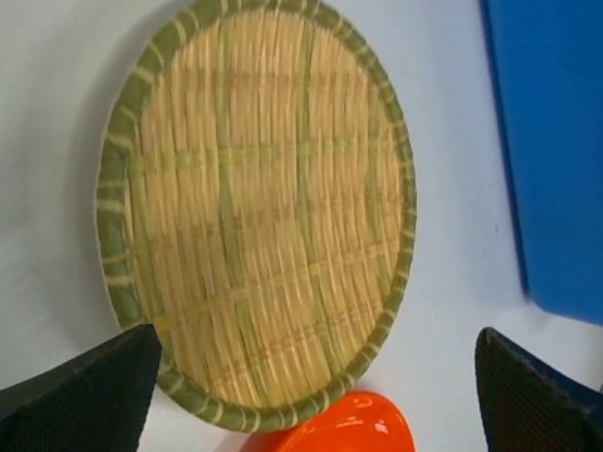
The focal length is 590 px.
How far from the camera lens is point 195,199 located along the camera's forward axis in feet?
0.708

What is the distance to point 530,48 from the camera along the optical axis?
0.382 m

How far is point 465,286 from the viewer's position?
400mm

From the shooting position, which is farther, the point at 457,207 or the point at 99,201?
the point at 457,207

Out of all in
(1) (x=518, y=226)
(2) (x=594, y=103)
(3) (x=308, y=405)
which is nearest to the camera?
(3) (x=308, y=405)

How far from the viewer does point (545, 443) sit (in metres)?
0.093

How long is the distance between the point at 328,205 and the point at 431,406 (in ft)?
0.581

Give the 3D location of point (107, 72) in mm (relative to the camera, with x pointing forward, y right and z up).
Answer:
(200, -63, 50)

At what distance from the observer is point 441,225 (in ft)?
1.215

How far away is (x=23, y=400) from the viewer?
9.4 cm

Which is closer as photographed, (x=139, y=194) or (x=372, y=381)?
(x=139, y=194)

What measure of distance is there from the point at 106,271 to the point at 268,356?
0.283 feet

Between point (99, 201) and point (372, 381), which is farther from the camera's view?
point (372, 381)

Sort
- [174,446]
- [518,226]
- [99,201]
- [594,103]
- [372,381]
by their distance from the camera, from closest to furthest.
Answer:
[99,201]
[174,446]
[372,381]
[594,103]
[518,226]

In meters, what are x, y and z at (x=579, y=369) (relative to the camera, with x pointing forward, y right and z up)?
(0.624, 0.311, -0.160)

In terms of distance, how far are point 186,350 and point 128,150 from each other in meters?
0.071

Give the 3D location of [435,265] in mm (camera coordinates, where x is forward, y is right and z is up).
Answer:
(368, 85, -25)

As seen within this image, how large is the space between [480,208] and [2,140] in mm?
320

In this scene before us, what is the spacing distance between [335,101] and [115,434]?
0.608 feet

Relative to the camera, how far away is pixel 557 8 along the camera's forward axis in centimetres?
35.8

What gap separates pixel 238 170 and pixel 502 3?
248 millimetres

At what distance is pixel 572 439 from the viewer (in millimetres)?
82

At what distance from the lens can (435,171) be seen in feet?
1.189
